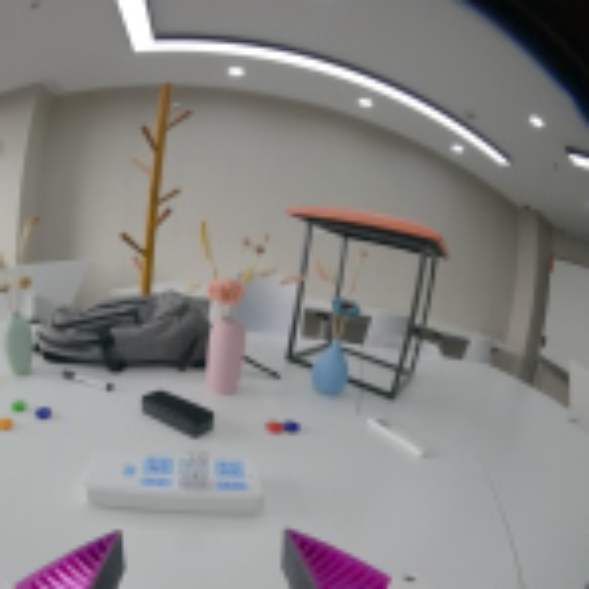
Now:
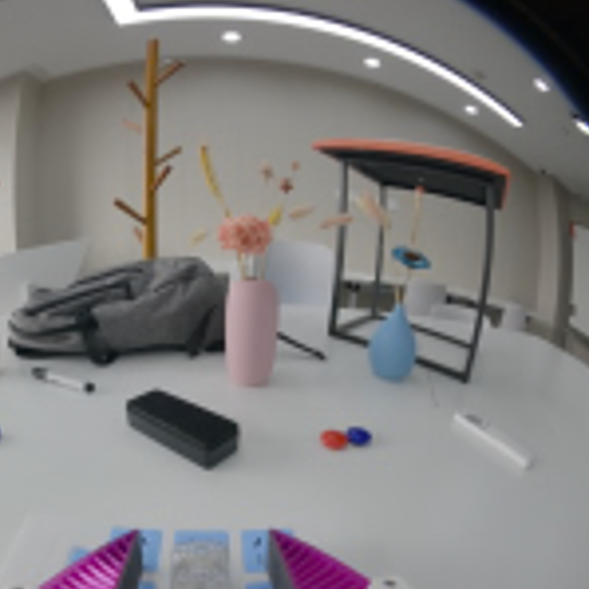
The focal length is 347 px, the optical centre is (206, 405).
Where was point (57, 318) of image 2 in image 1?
[82, 334]
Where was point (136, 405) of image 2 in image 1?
[148, 398]
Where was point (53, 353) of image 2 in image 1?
[77, 360]
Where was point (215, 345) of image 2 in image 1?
[198, 363]
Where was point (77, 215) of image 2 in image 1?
[75, 231]
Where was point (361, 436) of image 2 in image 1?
[292, 426]
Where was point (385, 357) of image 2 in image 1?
[323, 378]
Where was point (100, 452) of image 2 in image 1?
[125, 426]
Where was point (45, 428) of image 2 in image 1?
[83, 411]
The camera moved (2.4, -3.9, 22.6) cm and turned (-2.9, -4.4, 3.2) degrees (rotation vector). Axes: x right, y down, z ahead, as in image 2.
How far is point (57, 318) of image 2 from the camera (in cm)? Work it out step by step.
Match in image 1: (82, 334)
Lens distortion: too large to triangulate
Depth ≈ 58.3 cm
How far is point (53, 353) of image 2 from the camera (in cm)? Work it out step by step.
Match in image 1: (77, 360)
Lens distortion: too large to triangulate
Depth ≈ 62.9 cm
